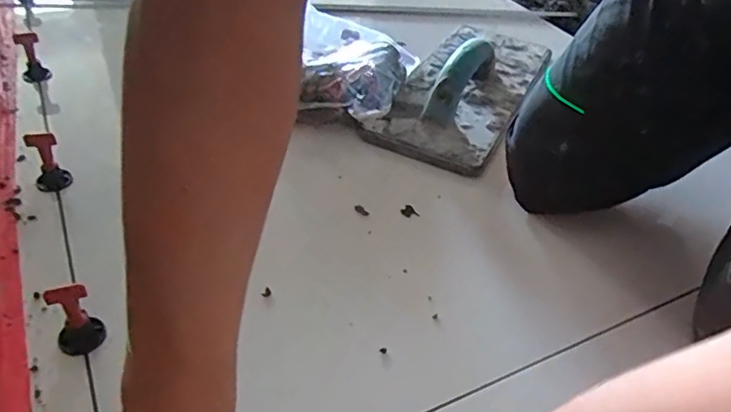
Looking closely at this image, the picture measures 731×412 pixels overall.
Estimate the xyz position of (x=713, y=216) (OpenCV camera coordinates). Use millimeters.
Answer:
(428, 13, 697)

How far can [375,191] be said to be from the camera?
1.798 feet

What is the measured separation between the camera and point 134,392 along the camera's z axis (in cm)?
25.2

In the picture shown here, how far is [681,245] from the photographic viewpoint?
2.293 feet

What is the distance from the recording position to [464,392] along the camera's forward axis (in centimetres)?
39.5

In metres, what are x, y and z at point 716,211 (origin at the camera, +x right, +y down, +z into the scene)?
(0.432, 0.006, 0.698)

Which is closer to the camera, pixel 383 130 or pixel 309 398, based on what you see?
pixel 309 398

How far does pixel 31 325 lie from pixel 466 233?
363 mm

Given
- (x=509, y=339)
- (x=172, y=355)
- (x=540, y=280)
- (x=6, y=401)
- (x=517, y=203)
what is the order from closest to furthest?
(x=172, y=355) → (x=6, y=401) → (x=509, y=339) → (x=540, y=280) → (x=517, y=203)

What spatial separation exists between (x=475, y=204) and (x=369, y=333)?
19.9 centimetres

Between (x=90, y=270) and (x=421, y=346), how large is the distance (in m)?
0.32

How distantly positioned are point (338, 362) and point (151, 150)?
22.1 centimetres

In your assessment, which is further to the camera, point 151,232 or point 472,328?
point 472,328

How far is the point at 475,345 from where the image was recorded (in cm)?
42.8

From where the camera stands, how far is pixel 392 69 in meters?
0.63

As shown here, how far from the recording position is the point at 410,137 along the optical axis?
608mm

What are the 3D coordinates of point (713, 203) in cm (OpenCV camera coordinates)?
(43.0, -0.3, 70.0)

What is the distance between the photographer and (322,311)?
434 mm

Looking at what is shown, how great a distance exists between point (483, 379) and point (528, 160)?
20.1 cm

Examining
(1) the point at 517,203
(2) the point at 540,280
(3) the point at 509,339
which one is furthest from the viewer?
(1) the point at 517,203

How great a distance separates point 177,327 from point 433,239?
0.31 m

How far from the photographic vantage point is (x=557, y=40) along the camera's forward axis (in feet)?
3.09
